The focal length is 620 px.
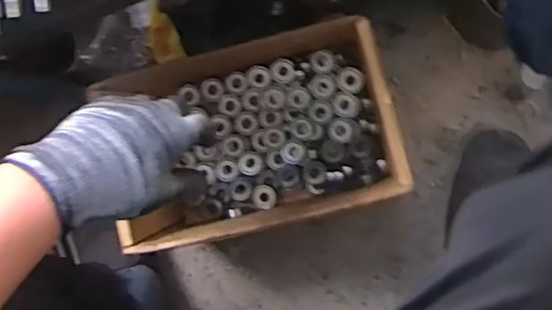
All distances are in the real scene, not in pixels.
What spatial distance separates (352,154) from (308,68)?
12.0 centimetres

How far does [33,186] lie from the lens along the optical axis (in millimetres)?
389

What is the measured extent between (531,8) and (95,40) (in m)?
0.481

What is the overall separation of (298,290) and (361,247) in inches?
4.02

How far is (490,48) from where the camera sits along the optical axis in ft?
2.546

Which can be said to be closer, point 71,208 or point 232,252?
point 71,208

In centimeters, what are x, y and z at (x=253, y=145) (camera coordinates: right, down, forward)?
(-3.0, -1.2, 81.1)

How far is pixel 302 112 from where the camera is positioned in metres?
0.788

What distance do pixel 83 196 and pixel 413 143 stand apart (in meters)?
0.499

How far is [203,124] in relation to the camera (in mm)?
496

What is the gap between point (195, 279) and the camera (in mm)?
843

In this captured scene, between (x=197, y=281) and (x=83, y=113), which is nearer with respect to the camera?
(x=83, y=113)

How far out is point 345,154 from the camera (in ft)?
2.508

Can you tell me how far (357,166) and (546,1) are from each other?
28.0 centimetres

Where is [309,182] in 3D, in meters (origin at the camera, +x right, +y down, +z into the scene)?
(0.041, 0.034, 0.768)

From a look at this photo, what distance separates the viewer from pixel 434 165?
0.802 meters

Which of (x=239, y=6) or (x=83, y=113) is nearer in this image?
(x=83, y=113)

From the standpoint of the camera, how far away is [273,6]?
0.794m

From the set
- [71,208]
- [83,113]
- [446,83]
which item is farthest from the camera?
[446,83]

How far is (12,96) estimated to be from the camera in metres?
0.716

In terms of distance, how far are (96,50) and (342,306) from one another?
45.0 cm

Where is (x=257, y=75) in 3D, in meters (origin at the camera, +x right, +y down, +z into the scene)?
(-0.023, -0.103, 0.796)

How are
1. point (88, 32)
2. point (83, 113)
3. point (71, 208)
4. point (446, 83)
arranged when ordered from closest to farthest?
point (71, 208) → point (83, 113) → point (88, 32) → point (446, 83)
